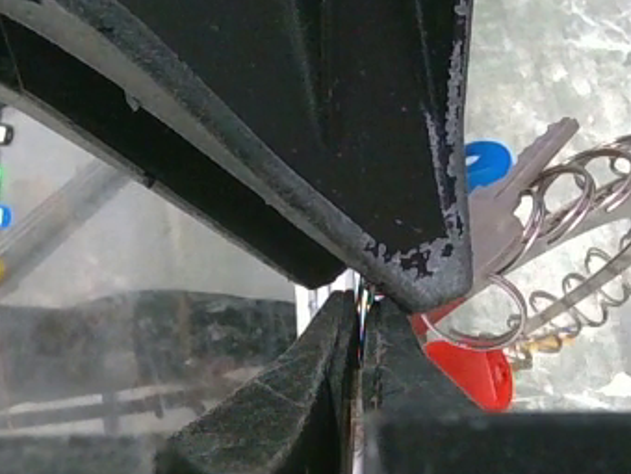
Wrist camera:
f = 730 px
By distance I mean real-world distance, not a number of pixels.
Operator: Work out how far pixel (125, 315) is from pixel (403, 298).
Robot: 535 millimetres or so.
Operator: Looking at this photo, is pixel (171, 411) farther from the camera than pixel (396, 62)? (yes/no)
Robot: yes
Operator: Which is closer: pixel (403, 298), pixel (158, 376)?
Robot: pixel (403, 298)
Operator: Depth check: is pixel (314, 164) in front of pixel (292, 441) from the camera's point of view? (yes/no)
Robot: no
Operator: Would pixel (125, 315) be more than 300 millimetres from the camera in this shot? (yes/no)
Robot: yes
